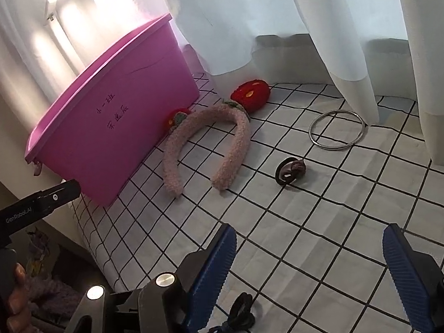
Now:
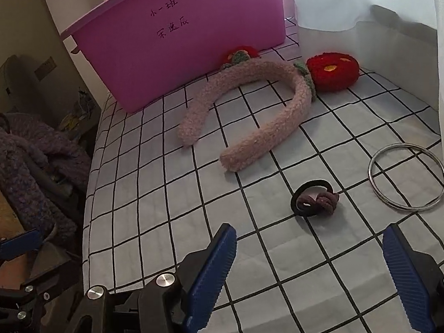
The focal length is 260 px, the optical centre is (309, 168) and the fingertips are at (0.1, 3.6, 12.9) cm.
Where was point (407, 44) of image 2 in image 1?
[292, 52]
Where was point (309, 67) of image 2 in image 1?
[235, 99]
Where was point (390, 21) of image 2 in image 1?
[273, 42]
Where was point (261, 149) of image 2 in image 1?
[236, 164]
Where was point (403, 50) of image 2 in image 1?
[291, 58]
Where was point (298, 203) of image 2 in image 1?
[282, 177]
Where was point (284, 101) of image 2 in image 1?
[229, 131]
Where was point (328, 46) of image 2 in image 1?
[239, 80]
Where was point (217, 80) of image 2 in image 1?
[172, 141]
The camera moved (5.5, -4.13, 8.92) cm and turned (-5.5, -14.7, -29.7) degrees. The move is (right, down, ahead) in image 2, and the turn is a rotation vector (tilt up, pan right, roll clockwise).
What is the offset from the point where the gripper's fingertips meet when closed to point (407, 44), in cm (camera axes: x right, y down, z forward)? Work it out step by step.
Match in image 1: (292, 52)
Lens distortion: too large to triangulate
Depth: about 25.6 cm
Right of the camera: about 11.1 cm
Down from the camera: about -14.1 cm
From the fingertips = (right, down, depth) - fingertips = (11.1, -14.1, 25.6) - (0.1, 3.6, 12.9) = (11.0, -17.7, 12.7) cm
Is that point where the fingertips would close? no
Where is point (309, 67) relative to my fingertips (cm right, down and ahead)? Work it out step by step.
Match in image 1: (235, 99)
Lens distortion: too large to triangulate
Depth: about 28.3 cm
Right of the camera: about -0.1 cm
Down from the camera: about -11.7 cm
From the fingertips = (right, down, depth) - fingertips = (-0.1, -11.7, 28.3) - (0.1, 3.6, 12.9) = (-0.2, -15.3, 15.4) cm
Is that point where the fingertips would close? no
